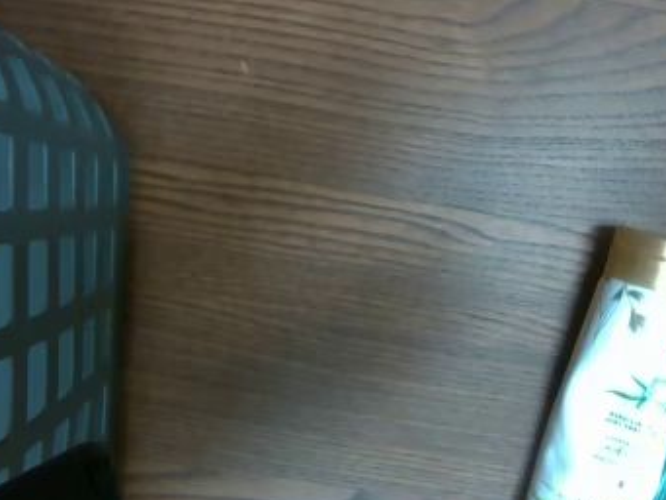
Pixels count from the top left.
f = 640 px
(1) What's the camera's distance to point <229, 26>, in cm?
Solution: It's about 34.1 cm away.
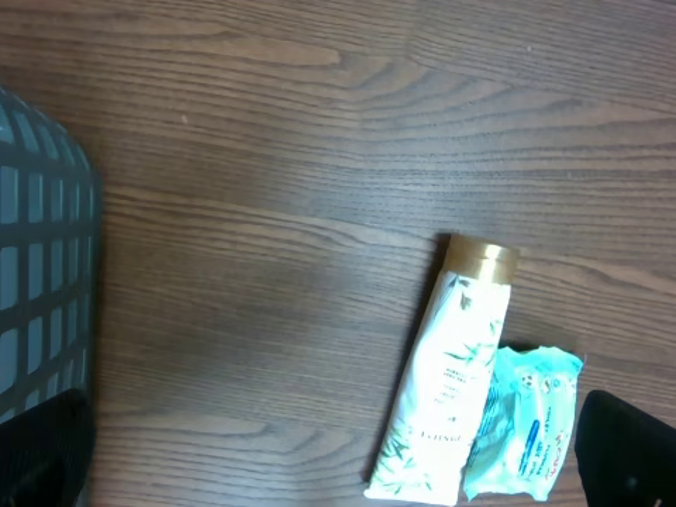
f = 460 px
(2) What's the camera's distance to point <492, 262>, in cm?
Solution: It's about 31.0 cm away.
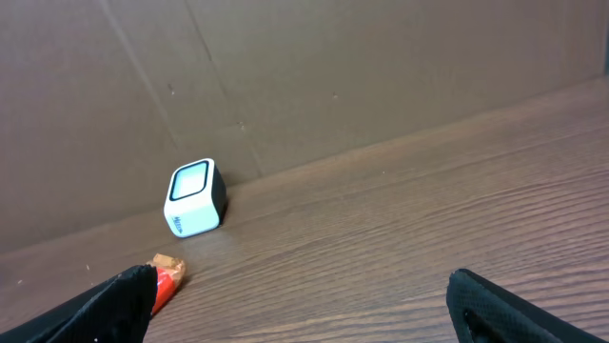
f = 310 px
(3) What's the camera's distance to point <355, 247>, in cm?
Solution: It's about 38.0 cm away.
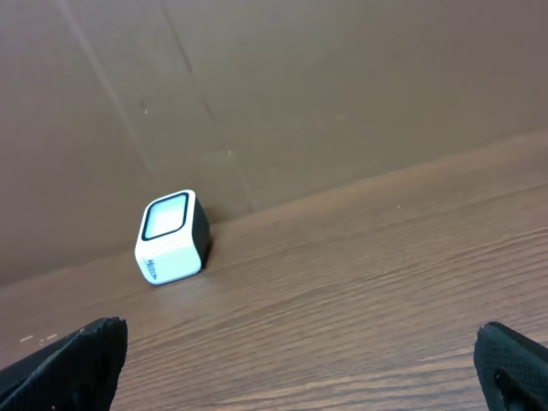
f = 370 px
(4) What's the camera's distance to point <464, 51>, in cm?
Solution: It's about 52.0 cm away.
